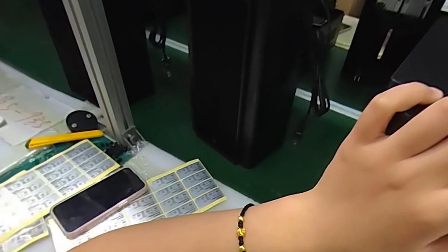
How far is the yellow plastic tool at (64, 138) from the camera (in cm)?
58.9
